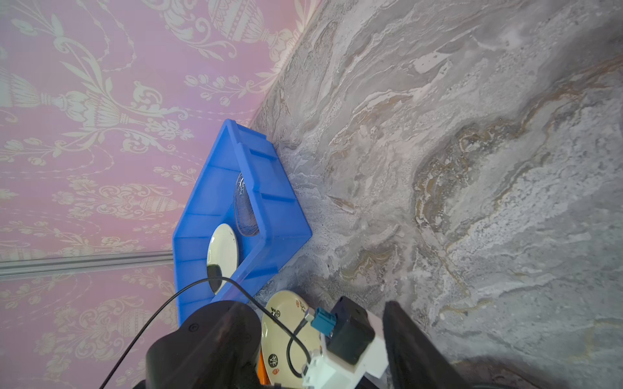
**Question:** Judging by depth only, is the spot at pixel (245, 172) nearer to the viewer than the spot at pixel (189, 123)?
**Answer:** Yes

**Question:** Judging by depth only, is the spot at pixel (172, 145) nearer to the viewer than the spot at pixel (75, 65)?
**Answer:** No

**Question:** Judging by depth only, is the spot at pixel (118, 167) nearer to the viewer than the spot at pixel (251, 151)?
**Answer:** No

